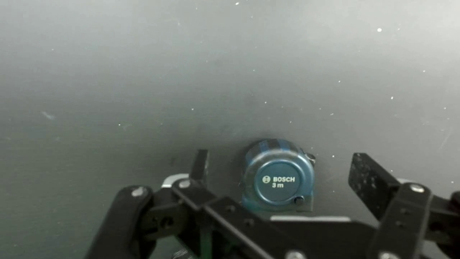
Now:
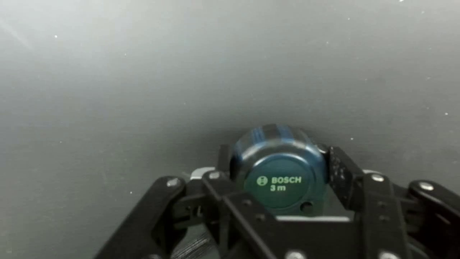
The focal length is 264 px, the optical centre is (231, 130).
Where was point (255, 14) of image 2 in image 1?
out of view
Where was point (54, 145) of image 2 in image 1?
out of view
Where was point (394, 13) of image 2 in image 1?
[230, 11]
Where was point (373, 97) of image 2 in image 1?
[211, 77]
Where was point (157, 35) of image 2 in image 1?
out of view
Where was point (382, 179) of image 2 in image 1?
on the gripper
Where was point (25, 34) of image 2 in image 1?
out of view
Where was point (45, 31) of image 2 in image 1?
out of view
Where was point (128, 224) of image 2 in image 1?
on the gripper
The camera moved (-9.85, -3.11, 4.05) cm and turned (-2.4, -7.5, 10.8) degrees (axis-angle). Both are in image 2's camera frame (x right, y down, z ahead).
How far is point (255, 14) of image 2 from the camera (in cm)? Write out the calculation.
Match in image 1: out of view, so can't triangulate
Estimated depth ≈ 17.8 cm
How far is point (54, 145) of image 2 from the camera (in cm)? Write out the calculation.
Match in image 1: out of view, so can't triangulate
Estimated depth ≈ 21.4 cm
